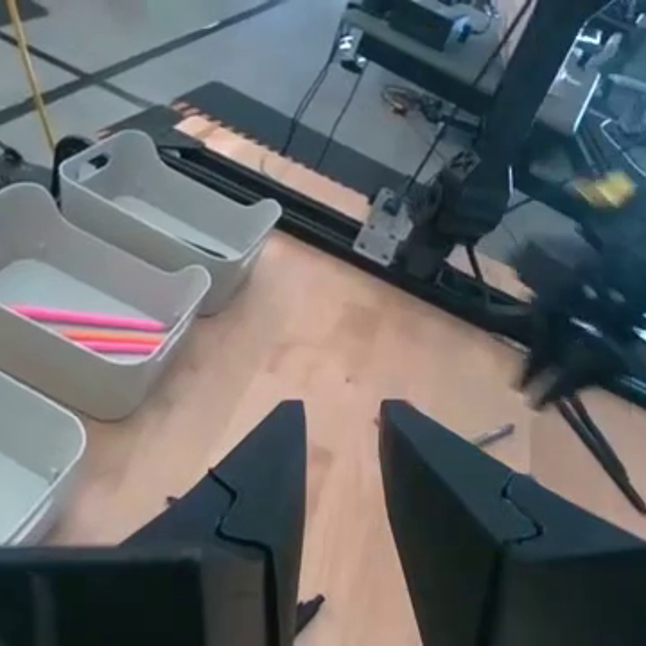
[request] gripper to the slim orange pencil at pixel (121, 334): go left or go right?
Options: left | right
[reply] left
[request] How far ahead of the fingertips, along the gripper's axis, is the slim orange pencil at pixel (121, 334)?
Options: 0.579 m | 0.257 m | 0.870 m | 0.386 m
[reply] 0.386 m
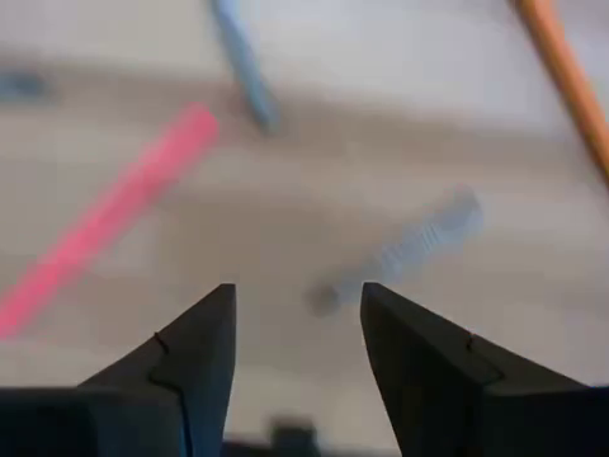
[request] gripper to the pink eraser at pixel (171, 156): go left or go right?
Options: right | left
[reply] left
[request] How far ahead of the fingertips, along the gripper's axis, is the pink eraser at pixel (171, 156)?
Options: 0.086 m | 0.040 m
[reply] 0.086 m
